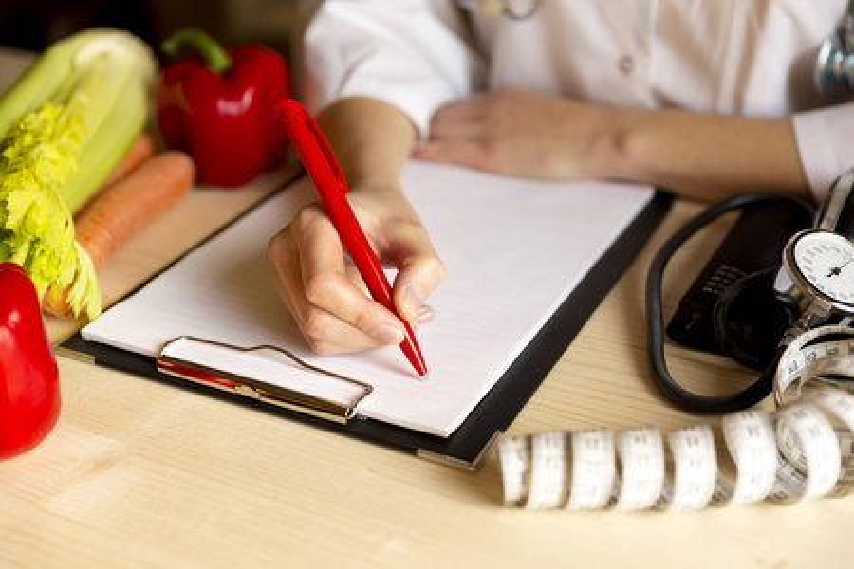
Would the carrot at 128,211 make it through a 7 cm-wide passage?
yes

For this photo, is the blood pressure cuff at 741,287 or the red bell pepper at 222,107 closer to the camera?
blood pressure cuff

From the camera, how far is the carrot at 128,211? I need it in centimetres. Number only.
78.8

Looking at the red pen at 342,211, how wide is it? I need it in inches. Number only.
0.4

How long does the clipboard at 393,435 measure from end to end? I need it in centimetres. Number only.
26.8

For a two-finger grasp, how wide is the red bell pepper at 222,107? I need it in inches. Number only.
3.3

